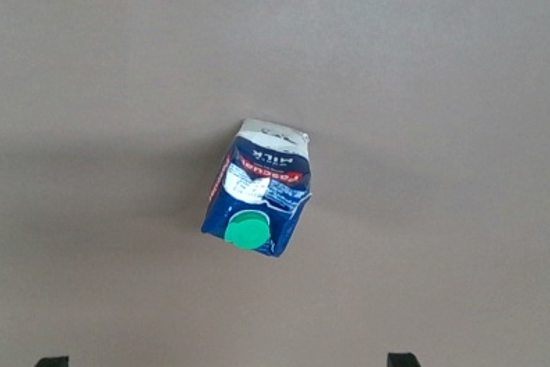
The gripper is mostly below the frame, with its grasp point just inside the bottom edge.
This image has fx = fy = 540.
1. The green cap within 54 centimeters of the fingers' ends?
Yes
